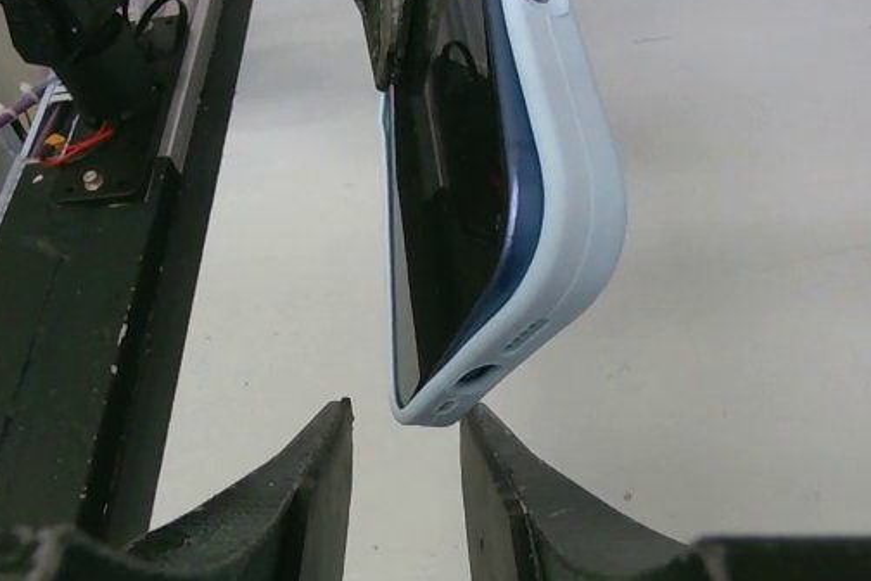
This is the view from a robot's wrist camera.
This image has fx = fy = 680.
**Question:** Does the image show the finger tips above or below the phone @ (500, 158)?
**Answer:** below

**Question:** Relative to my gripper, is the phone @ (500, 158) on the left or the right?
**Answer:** right

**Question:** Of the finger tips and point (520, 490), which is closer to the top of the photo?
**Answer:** the finger tips

